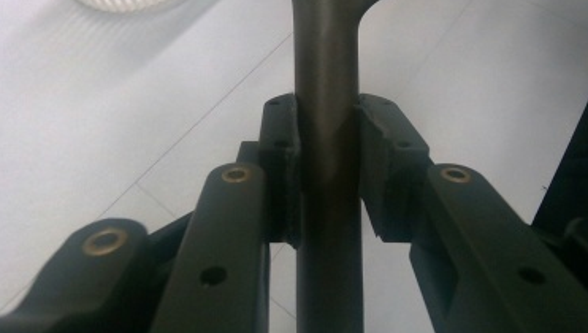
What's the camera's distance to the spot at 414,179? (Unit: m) 0.081 m
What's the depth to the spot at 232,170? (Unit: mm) 80 mm
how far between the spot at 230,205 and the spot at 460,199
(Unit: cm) 4.6 cm
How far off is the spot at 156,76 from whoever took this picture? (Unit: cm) 23.8 cm
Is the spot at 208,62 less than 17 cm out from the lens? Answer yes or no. no
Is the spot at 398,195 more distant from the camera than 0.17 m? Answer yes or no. no
